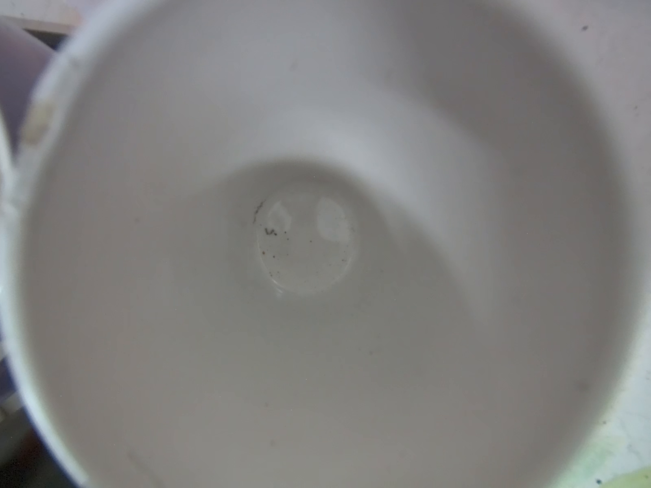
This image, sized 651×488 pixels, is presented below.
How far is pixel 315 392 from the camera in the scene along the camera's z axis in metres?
0.070

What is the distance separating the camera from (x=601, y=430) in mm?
168

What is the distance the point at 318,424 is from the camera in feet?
0.208

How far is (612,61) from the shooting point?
0.486ft

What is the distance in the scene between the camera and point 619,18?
14.6 centimetres

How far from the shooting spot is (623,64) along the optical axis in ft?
0.487

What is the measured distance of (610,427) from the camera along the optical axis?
16.8 centimetres
